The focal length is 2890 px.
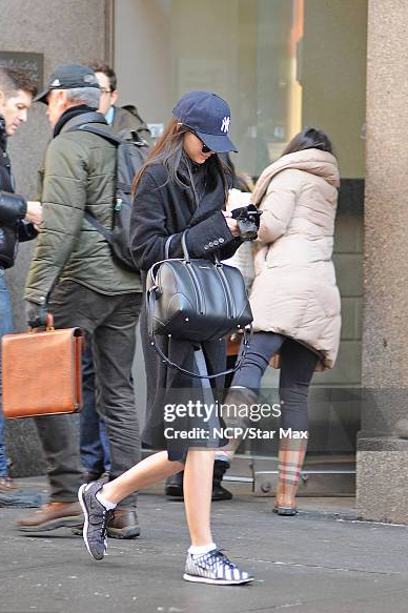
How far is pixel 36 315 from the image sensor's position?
1283 cm

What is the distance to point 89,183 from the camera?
1320 centimetres

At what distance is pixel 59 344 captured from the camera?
12.4 metres

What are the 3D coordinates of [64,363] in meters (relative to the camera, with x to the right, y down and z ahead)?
(-0.60, 0.24, 12.40)

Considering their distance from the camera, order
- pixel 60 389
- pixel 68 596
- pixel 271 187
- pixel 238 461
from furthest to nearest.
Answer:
pixel 238 461 > pixel 271 187 > pixel 60 389 > pixel 68 596

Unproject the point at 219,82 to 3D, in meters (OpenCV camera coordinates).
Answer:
(0.10, -1.44, 18.57)

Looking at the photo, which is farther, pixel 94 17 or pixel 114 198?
pixel 94 17

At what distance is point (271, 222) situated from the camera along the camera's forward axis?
48.4 feet

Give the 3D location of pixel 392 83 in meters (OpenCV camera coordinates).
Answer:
(0.97, -1.14, 14.82)

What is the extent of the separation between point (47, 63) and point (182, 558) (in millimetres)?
6504

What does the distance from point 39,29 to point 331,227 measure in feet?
11.1

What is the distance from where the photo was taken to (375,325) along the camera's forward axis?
15.0 metres

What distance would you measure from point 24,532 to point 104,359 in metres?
0.89

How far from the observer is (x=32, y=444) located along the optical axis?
1783 centimetres

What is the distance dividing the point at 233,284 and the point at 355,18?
7060 millimetres

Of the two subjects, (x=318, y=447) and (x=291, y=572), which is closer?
(x=291, y=572)

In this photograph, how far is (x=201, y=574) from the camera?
10.8 m

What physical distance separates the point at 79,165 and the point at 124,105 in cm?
458

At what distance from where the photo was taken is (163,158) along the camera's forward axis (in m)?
11.3

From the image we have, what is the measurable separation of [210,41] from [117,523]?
20.6ft

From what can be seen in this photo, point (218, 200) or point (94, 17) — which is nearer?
point (218, 200)

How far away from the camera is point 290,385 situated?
49.0ft

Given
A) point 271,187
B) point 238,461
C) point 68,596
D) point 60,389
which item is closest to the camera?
point 68,596
